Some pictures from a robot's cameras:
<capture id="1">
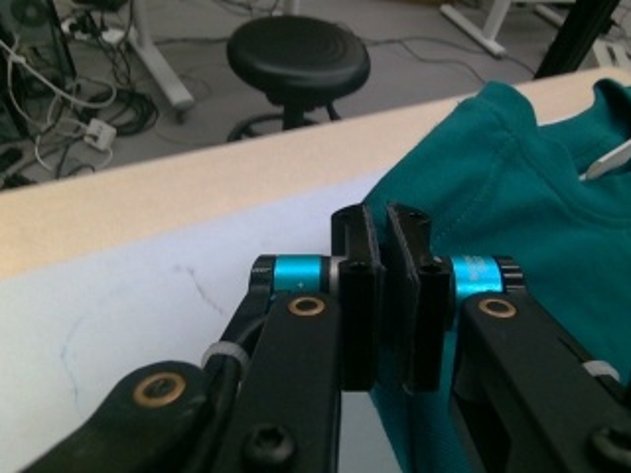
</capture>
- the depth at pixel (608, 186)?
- 25.9cm
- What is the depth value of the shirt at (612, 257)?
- 23.9cm
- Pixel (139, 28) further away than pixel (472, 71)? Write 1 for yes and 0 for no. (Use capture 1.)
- 0
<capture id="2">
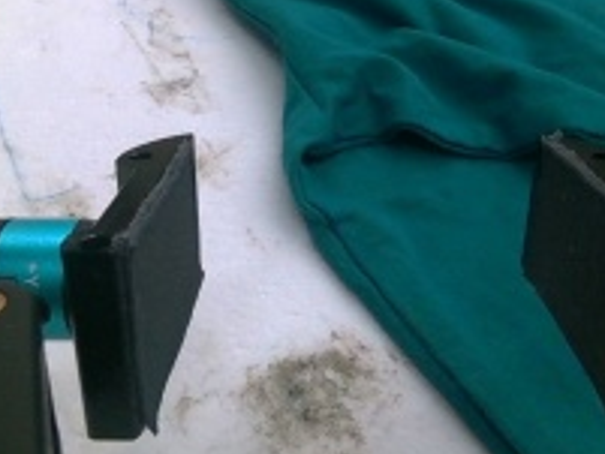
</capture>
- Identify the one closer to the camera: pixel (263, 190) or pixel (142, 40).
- Pixel (263, 190)
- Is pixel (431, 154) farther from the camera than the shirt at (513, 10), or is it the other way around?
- The shirt at (513, 10)
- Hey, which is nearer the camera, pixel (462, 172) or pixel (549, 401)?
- Pixel (549, 401)
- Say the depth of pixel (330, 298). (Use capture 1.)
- 7.6cm
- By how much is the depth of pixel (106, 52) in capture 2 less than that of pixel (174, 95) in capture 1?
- 120.8cm
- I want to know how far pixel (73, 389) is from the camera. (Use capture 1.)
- 19.8cm
